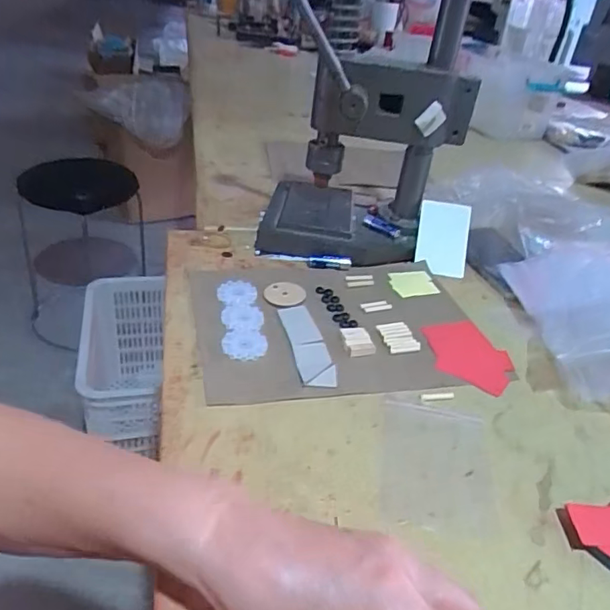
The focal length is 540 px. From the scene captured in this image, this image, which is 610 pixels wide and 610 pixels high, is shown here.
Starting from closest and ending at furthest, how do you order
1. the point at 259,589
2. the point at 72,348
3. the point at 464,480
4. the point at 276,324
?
the point at 259,589 < the point at 464,480 < the point at 276,324 < the point at 72,348

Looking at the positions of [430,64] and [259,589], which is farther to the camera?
[430,64]

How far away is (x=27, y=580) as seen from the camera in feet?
3.304

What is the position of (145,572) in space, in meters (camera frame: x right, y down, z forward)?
(-0.304, 0.512, 1.027)

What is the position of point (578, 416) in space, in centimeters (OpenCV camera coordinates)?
(23.2, 9.5, 45.6)

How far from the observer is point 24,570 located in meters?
1.010

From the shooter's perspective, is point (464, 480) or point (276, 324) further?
point (276, 324)

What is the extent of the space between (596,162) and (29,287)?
1667mm

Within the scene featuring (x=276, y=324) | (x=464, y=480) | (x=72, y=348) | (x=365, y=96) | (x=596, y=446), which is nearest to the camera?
(x=464, y=480)

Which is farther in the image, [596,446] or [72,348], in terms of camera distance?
[72,348]

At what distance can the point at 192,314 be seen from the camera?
0.508m

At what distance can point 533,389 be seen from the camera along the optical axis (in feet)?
1.578

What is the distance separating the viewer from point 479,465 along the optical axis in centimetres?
39.4

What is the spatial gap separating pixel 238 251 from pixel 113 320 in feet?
2.913

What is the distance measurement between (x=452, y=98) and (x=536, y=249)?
21.1 centimetres

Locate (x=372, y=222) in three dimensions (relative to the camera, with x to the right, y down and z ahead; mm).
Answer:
(84, -102, 666)

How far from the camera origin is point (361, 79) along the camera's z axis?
1.898 ft

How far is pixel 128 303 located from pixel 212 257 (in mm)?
834

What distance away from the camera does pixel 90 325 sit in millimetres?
1401

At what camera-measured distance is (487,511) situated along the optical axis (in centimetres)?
36.1

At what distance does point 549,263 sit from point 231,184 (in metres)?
0.457

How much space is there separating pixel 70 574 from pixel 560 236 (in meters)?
1.028

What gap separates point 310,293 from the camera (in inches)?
22.05
